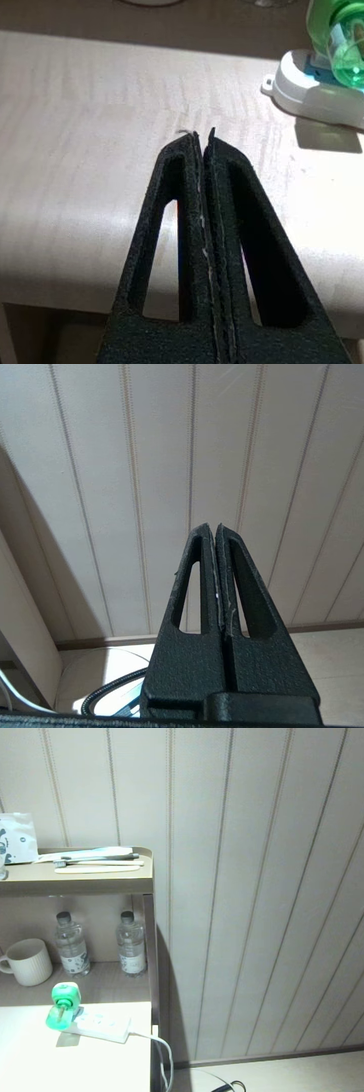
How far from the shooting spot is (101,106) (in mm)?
417

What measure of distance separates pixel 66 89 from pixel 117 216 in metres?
0.127

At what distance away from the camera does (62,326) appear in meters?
1.131

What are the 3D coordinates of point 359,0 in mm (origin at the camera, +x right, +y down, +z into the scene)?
(116, -119, 369)

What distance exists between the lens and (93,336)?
44.46 inches

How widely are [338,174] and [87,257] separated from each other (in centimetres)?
18.2

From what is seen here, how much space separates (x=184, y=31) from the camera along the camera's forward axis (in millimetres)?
492

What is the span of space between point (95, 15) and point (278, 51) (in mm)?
165

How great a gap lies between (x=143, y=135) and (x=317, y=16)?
145mm

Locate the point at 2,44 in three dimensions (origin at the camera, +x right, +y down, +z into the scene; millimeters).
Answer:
(-147, -113, 450)

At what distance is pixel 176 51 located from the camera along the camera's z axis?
472mm

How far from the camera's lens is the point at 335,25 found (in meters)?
0.359

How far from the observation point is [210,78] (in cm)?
45.2

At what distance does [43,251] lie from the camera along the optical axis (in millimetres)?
347

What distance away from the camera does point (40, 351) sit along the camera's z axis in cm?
107.4

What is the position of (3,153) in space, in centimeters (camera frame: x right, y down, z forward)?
(-12.2, -2.0, 37.7)

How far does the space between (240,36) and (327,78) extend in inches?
4.33

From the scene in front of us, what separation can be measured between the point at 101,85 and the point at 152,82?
0.131ft
